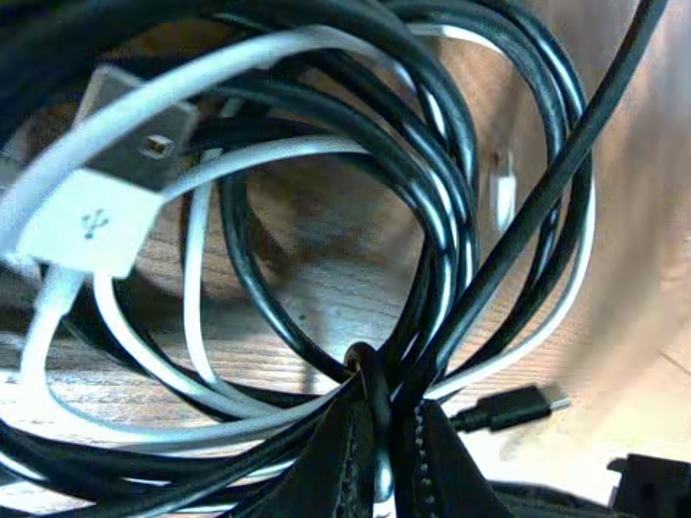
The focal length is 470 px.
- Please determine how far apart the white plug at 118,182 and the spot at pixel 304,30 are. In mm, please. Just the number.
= 38
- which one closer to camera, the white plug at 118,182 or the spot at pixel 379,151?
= white plug at 118,182
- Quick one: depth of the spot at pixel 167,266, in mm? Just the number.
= 99
